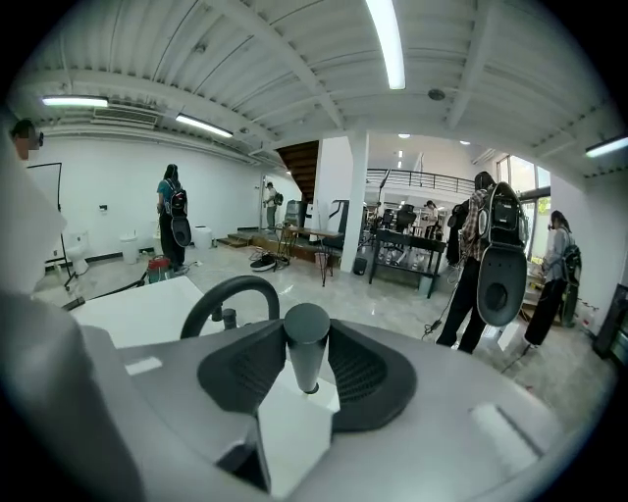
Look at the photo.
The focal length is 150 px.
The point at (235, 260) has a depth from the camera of 111 inches.
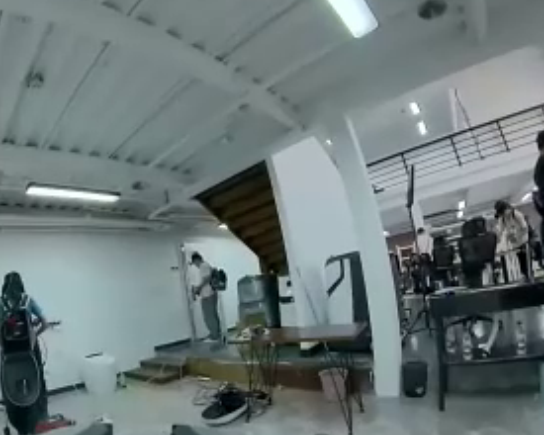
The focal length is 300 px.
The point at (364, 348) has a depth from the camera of 130 inches.
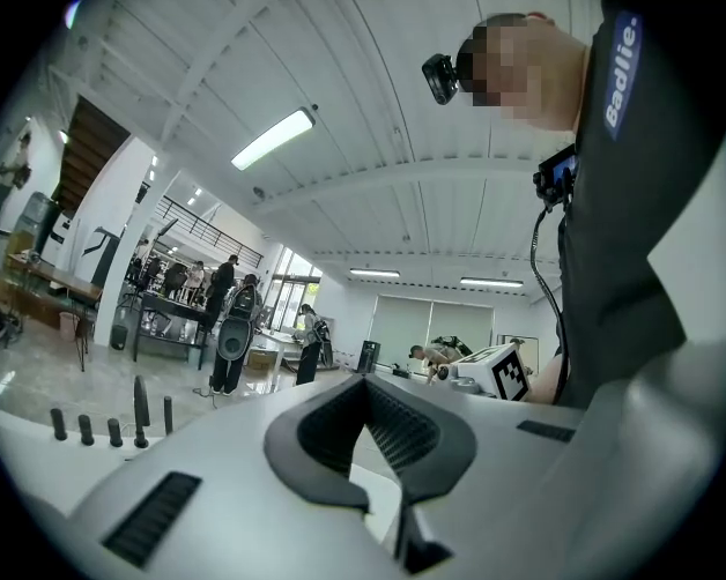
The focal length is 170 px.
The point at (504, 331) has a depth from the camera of 153 inches.
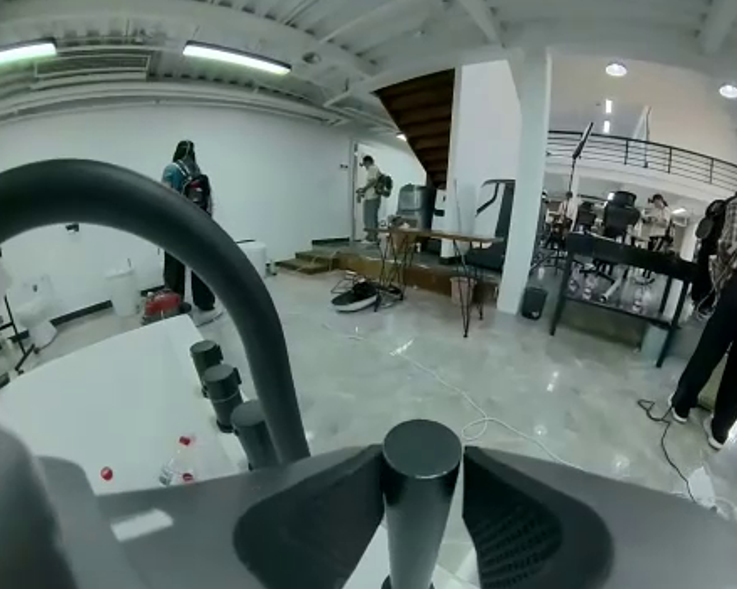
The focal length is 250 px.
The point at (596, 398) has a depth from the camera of 39 inches.
